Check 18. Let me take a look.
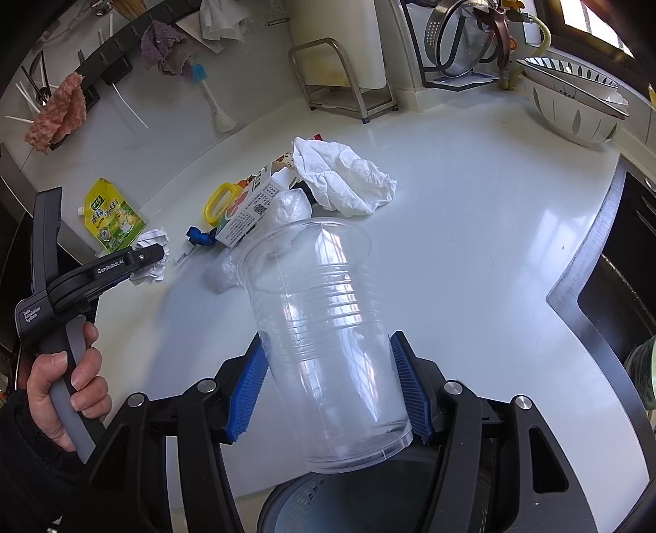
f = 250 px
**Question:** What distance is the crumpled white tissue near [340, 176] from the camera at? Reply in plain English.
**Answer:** That's 9.6 inches.

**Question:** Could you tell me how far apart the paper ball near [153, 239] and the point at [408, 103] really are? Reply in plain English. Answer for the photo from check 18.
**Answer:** Roughly 17.2 inches.

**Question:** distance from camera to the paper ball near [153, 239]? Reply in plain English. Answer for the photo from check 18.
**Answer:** Roughly 8.6 inches.

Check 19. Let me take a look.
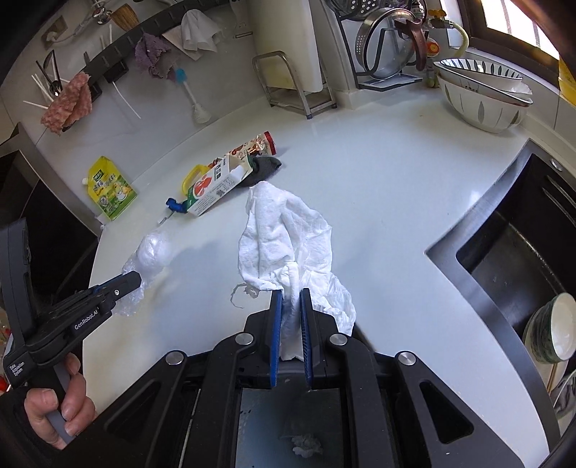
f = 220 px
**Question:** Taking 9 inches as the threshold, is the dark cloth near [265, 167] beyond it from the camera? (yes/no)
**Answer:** Yes

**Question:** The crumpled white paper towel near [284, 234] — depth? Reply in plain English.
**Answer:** About 5.7 inches.

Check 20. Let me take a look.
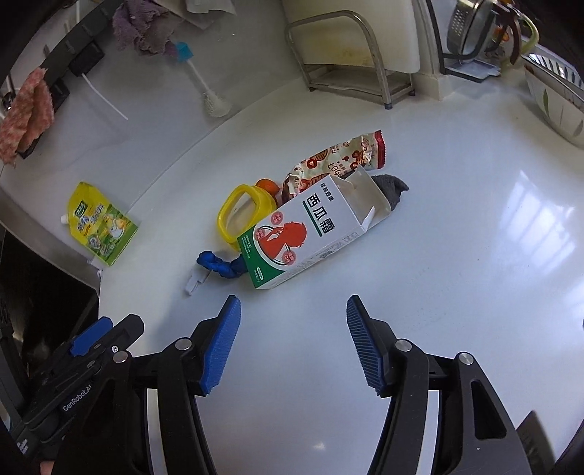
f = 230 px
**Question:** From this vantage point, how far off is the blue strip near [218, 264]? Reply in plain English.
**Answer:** 8.4 inches from the camera.

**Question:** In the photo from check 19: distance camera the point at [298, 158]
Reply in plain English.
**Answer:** Approximately 13.4 inches.

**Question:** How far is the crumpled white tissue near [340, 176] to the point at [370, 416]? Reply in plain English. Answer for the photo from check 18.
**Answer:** It's about 8.8 inches.

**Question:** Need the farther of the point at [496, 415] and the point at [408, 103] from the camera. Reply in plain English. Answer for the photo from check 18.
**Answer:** The point at [408, 103] is further away.

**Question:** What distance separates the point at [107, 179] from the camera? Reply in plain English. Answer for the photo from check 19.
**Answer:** Its depth is about 18.3 inches.

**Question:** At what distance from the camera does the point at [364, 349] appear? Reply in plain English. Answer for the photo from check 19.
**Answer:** 2.7 inches or so.

